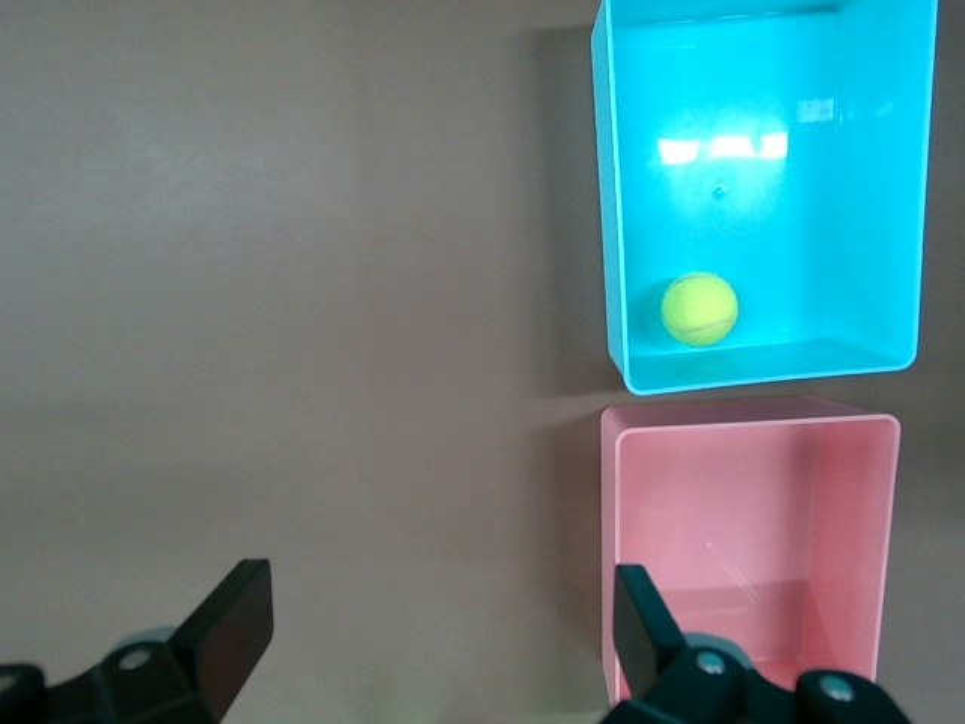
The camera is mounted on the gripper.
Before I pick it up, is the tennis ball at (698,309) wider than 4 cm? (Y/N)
Y
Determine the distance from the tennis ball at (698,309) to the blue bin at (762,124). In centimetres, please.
18.8
